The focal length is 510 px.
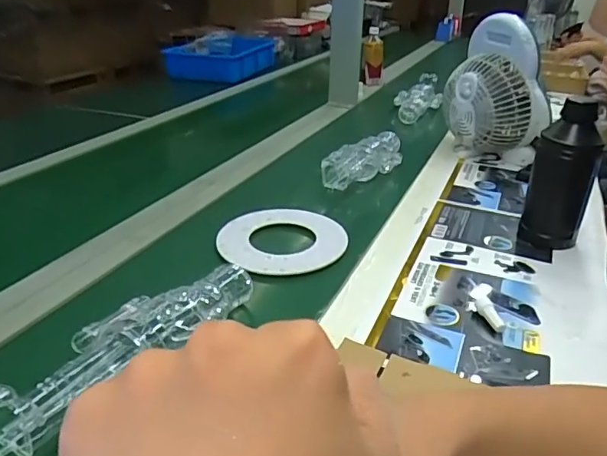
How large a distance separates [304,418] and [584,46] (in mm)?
2287

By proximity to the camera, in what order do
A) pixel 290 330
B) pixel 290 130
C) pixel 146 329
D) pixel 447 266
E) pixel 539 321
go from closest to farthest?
pixel 290 330
pixel 146 329
pixel 539 321
pixel 447 266
pixel 290 130

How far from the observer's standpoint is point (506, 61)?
102.0 centimetres

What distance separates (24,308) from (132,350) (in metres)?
0.23

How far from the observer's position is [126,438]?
0.14 metres

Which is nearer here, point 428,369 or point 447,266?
point 428,369

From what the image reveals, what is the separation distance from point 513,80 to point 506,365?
0.67 meters

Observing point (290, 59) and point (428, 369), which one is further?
point (290, 59)

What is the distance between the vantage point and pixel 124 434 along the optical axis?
144mm

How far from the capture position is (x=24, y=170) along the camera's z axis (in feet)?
3.44

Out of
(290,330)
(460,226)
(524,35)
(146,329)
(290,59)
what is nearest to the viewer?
(290,330)

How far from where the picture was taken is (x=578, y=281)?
0.69 m

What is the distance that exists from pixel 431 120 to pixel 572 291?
89.4 cm

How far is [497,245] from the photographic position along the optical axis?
2.568 feet

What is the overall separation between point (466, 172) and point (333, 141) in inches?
14.47

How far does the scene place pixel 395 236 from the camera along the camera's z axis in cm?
80.6

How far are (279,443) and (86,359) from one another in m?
0.40

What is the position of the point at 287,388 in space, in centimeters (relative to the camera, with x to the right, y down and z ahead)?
(-0.5, 4.7, 15.1)

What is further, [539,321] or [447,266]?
[447,266]

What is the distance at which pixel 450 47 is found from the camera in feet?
8.01

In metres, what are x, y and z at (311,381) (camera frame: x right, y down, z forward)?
(0.003, 0.046, 0.154)

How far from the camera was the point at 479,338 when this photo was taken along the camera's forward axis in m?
0.59

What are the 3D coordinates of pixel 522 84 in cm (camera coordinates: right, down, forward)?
(43.6, -28.6, 100.0)
